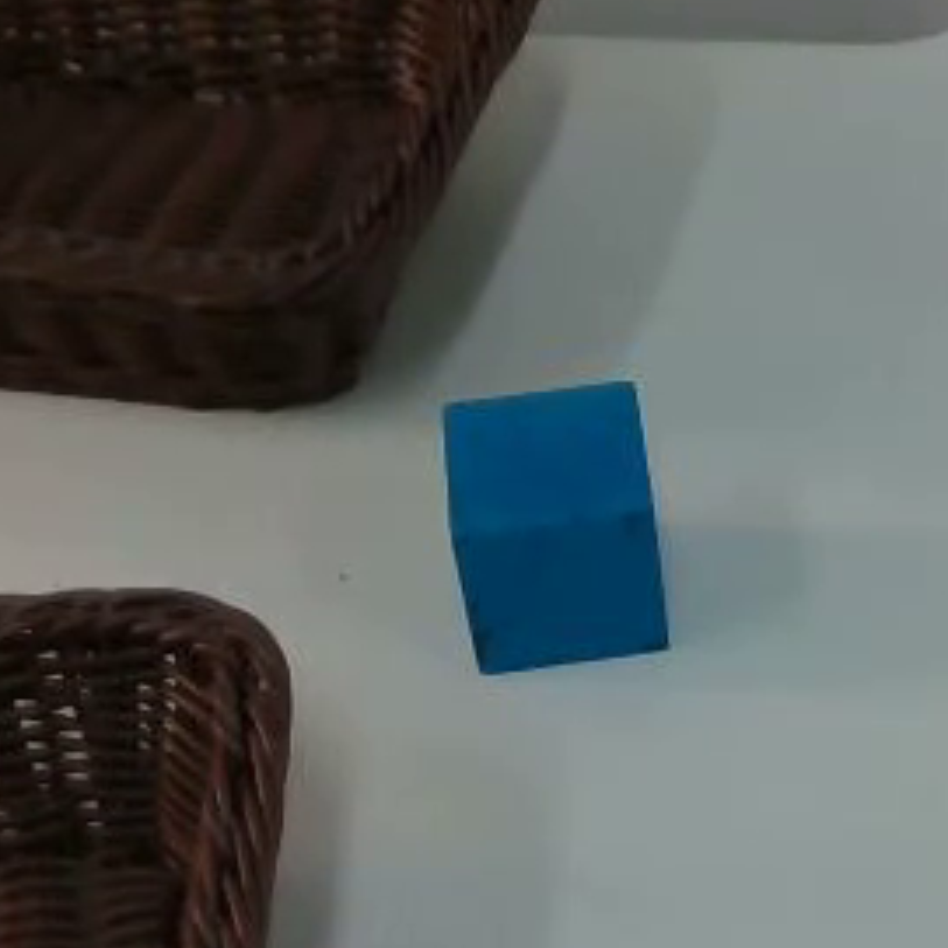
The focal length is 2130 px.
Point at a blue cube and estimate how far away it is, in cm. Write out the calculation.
Pixel: (554, 519)
Edge pixels: (534, 395), (572, 658)
Span in pixels = sqrt((572 - 534)^2 + (658 - 395)^2) = 266 px
Physical span ≈ 6.6 cm
Distance = focal length * physical span / span in pixels = 2130 * 6.6 / 266 = 52.8 cm
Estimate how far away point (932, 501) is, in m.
0.57
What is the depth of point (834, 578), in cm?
55.2
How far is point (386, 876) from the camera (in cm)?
49.6
